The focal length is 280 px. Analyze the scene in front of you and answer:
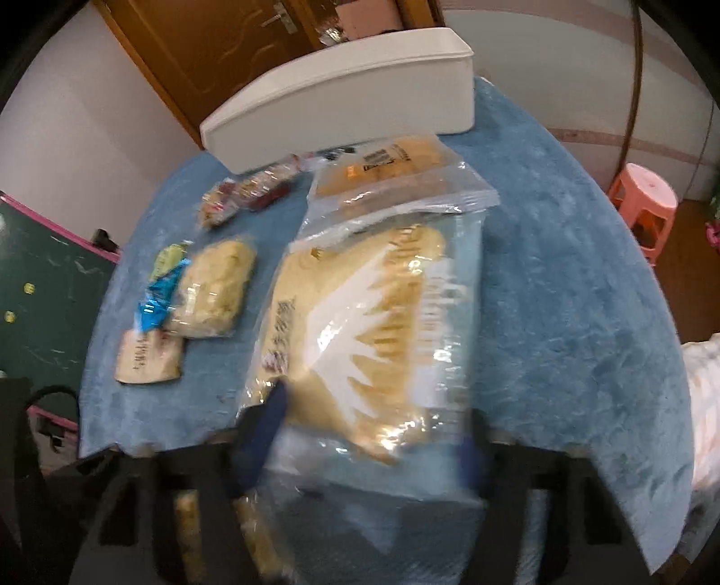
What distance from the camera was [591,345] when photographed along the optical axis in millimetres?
104

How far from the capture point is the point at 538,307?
124 mm

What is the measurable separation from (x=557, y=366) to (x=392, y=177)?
13.1 cm

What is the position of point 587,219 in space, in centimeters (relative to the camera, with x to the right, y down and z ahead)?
(15.4, -6.1, 13.2)

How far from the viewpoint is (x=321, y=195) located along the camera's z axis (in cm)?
15.4

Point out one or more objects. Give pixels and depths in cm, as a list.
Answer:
- white rectangular plastic bin (341,99): 18.9 cm

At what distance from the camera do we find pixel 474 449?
73 millimetres

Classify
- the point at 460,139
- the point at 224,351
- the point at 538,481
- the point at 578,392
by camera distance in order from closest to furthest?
the point at 538,481 → the point at 578,392 → the point at 224,351 → the point at 460,139

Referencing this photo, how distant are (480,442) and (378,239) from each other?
9.9 cm

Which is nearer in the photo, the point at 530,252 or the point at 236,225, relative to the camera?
the point at 530,252

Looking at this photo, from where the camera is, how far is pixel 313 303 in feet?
0.408

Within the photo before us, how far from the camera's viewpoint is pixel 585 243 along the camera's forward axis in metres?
0.127

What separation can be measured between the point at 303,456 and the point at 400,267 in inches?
4.16

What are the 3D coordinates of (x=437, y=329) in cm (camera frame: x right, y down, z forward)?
(3.0, 0.7, 10.3)

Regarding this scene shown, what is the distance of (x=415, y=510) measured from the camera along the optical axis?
0.330 feet

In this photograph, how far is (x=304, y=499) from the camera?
4.59 inches

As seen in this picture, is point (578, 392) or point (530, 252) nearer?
point (578, 392)
